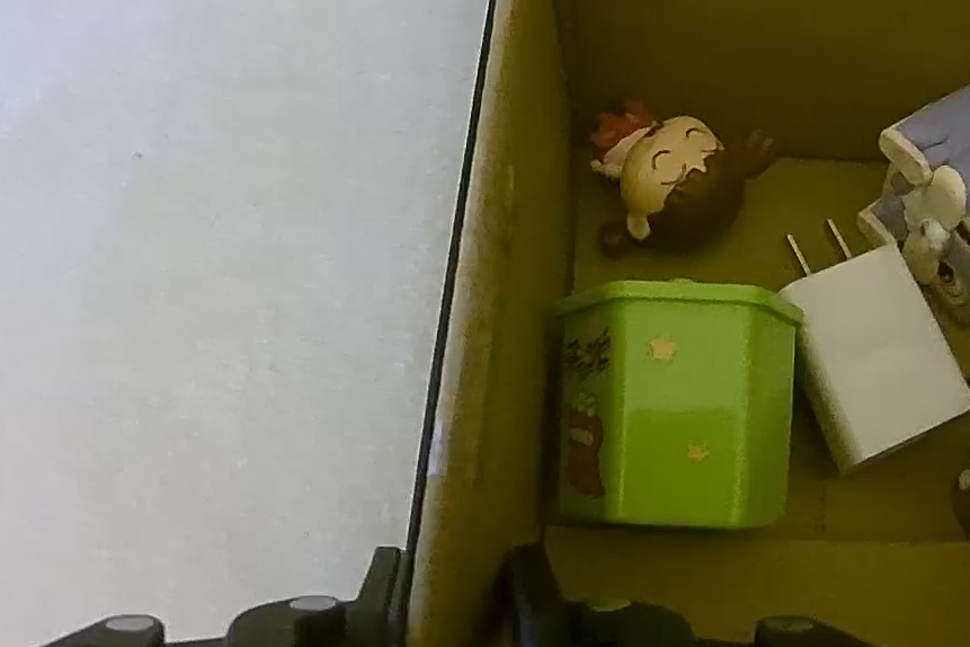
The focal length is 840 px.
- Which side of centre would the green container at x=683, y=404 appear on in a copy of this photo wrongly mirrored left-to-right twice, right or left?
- right
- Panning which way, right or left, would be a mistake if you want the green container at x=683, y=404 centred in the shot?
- left
